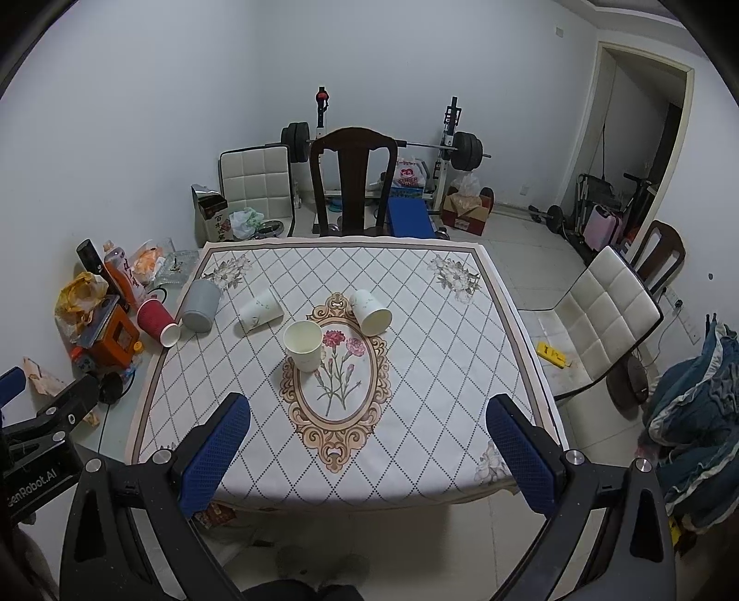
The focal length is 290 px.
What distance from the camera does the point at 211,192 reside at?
1.128 meters

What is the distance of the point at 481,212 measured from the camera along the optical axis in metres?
2.126

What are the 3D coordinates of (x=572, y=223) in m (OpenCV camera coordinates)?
(2.255, -1.002, 2.426)

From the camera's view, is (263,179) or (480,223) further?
(480,223)

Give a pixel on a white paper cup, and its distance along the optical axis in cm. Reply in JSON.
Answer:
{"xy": [371, 312], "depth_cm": 57.7}

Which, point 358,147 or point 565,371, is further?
point 358,147

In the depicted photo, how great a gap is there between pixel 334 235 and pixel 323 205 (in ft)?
0.607

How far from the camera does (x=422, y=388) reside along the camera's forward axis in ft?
1.785

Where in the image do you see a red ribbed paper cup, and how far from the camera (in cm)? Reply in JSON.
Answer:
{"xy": [159, 320], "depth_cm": 53.3}

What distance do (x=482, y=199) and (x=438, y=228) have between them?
0.493m

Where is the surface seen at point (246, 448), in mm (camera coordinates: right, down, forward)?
(-217, 242, 440)

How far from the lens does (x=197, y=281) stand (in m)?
0.597

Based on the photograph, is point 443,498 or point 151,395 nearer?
point 443,498

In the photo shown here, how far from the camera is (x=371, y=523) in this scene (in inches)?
35.93

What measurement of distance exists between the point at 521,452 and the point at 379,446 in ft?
1.387

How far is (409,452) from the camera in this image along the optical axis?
1.506 ft

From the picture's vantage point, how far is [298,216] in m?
2.257

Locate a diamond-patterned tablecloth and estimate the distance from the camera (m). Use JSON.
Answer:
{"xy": [415, 332], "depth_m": 0.635}

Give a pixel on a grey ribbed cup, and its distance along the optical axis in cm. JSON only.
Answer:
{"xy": [201, 306], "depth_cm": 56.6}

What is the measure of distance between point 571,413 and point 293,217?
1917 millimetres

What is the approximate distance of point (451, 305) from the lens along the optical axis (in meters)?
0.696
